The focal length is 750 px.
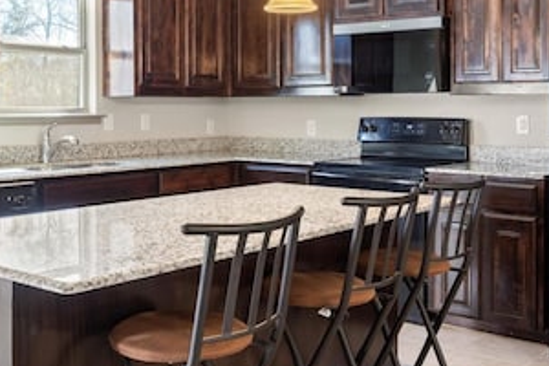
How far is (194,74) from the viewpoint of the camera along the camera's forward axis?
209 inches

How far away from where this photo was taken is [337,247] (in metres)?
2.91

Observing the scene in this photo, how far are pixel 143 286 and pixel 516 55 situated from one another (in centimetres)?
292

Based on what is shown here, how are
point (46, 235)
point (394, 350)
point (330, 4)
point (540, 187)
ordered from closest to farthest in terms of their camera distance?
1. point (46, 235)
2. point (394, 350)
3. point (540, 187)
4. point (330, 4)

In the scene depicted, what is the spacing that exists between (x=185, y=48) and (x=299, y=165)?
1.18 m

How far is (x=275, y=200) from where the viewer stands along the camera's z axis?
2.86 m

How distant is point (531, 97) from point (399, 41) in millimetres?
896

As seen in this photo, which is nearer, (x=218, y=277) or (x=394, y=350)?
(x=218, y=277)

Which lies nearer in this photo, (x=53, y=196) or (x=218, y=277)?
(x=218, y=277)

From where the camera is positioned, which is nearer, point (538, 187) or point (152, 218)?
point (152, 218)

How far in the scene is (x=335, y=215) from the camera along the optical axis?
8.31ft

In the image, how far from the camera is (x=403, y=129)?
5064mm

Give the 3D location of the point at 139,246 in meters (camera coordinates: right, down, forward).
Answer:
(-0.36, 0.17, 2.02)

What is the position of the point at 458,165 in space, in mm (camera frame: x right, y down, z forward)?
(1061, -108, 4471)

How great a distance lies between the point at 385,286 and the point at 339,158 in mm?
2744

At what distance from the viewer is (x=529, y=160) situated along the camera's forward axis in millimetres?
4604

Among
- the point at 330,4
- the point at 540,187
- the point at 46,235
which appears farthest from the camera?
the point at 330,4

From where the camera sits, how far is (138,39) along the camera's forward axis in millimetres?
4881

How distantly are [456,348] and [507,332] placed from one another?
34 cm

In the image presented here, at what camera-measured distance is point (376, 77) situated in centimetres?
505

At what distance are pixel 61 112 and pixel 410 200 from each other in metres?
3.15

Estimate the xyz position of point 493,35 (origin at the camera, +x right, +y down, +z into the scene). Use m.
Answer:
(1.24, -0.85, 4.34)

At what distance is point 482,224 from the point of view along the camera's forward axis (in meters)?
4.19
